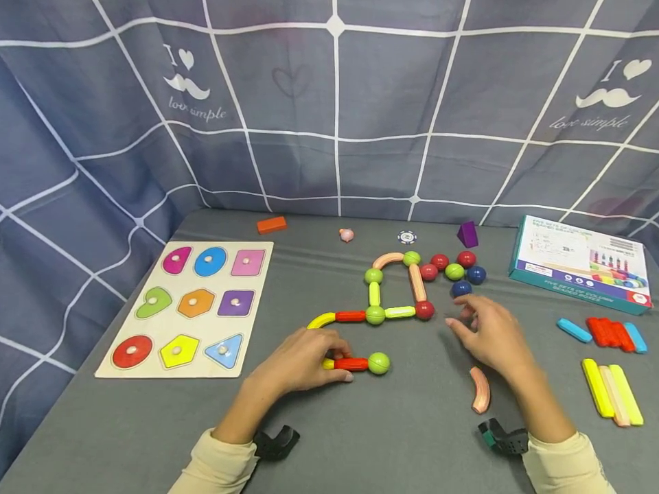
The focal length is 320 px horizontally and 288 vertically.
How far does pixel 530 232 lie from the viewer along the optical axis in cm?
60.2

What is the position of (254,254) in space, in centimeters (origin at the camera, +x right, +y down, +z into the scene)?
(-15.0, 1.7, 66.4)

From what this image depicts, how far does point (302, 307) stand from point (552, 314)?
1.434ft

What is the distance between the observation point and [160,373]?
0.525 metres

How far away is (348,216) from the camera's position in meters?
0.724

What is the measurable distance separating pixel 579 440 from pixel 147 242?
77.5cm

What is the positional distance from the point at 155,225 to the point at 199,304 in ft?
0.767

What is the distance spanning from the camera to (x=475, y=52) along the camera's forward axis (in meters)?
0.394

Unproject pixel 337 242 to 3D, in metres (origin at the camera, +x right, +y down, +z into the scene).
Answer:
(0.018, -0.009, 0.667)

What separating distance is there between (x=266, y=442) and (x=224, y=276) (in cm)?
33.4

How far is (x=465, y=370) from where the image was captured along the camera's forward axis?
1.546 feet

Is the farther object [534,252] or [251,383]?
[534,252]

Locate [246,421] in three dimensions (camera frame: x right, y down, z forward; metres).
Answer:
(-0.096, 0.228, 0.386)

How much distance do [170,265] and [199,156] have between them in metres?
0.245

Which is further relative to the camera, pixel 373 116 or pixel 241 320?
pixel 241 320

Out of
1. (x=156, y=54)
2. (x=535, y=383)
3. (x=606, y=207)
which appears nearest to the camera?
(x=535, y=383)

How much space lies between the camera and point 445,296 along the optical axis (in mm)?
562

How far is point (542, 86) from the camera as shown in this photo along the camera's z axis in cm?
41.8

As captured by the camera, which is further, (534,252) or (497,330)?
(534,252)

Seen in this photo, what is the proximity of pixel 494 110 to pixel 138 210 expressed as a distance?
671 millimetres

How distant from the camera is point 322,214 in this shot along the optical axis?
28.68 inches

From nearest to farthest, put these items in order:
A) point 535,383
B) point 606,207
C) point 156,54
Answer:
point 535,383 < point 156,54 < point 606,207

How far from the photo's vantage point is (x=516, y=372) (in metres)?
0.368
